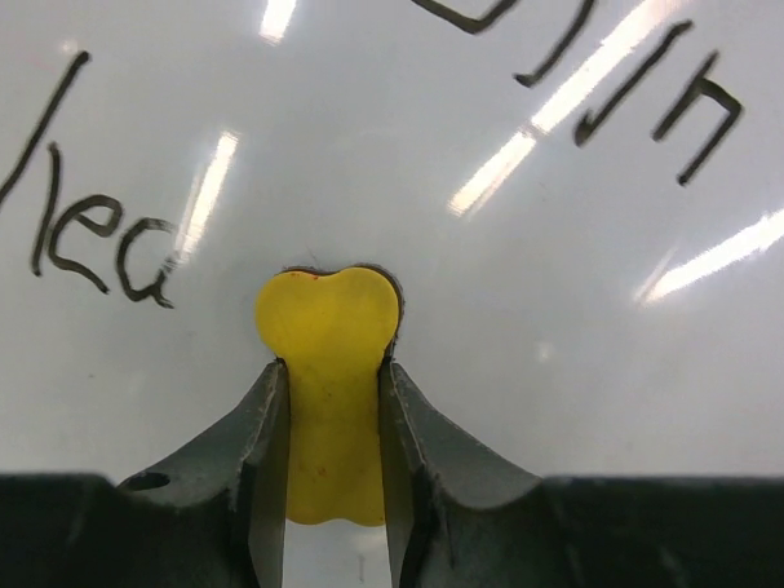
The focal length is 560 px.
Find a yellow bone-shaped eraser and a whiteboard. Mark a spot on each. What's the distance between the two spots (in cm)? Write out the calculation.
Yellow bone-shaped eraser: at (324, 315), depth ≈ 14.0 cm
Whiteboard: at (565, 155), depth ≈ 14.5 cm
Offset in the image plane ≈ 7.5 cm
Depth offset = 14.5 - 14.0 = 0.5 cm
Straight-line distance = sqrt(offset in the image plane^2 + depth offset^2) = sqrt(7.5^2 + 0.5^2) = 7.5 cm
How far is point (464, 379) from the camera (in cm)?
16.1
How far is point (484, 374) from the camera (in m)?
0.161
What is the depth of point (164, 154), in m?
0.150
